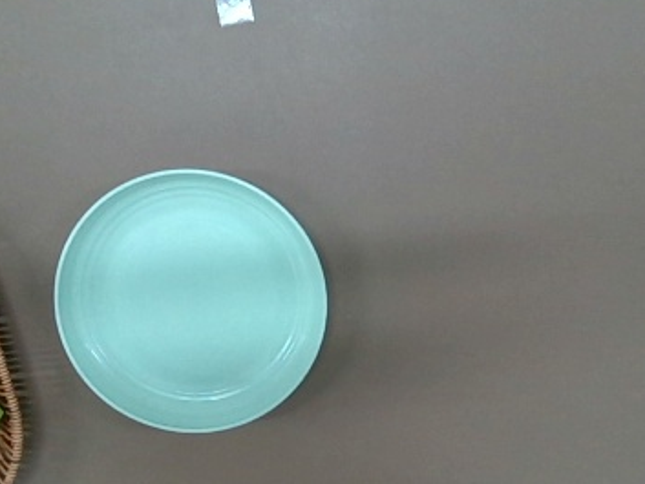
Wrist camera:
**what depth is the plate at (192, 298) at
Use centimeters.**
approx. 52.7 centimeters

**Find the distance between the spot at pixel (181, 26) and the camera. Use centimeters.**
approx. 49.8 centimeters

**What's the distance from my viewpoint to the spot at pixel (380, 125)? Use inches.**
approx. 20.3 inches

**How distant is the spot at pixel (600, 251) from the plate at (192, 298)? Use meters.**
approx. 0.308 meters

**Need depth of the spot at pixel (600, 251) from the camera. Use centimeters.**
approx. 54.1 centimeters

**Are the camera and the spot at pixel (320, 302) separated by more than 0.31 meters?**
yes

